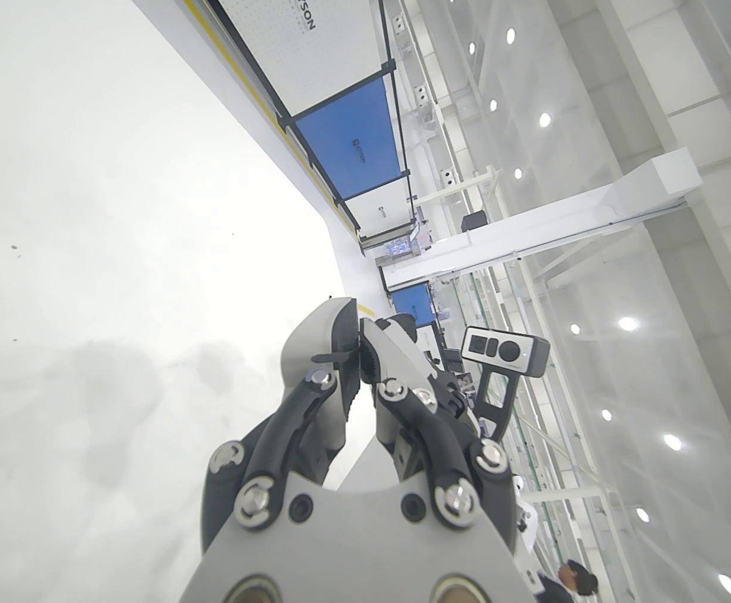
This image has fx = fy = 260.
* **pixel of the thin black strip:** (329, 358)
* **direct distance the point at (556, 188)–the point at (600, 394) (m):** 2.72
